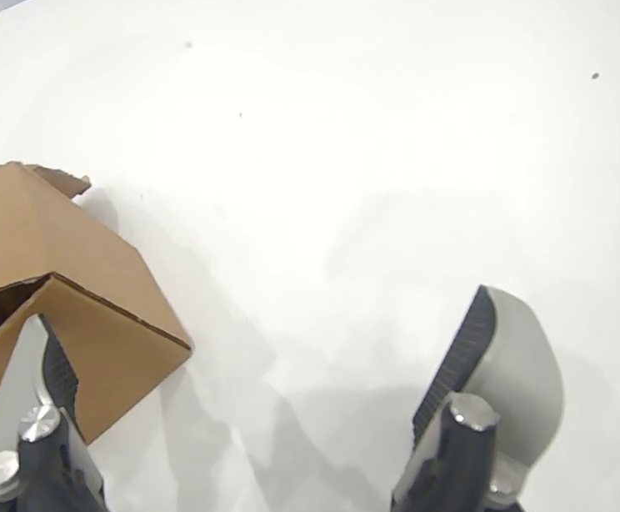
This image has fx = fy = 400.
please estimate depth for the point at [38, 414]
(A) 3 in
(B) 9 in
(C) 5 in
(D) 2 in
(A)
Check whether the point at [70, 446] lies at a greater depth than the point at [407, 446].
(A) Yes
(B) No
(B)
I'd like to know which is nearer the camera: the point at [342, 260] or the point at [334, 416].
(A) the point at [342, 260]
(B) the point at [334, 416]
(B)
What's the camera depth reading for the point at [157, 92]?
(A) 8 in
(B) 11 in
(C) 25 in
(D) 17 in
(B)
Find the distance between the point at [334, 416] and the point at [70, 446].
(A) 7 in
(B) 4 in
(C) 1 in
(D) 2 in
(B)
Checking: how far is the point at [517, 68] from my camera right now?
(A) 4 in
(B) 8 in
(B)
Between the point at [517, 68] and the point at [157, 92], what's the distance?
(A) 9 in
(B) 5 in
(A)
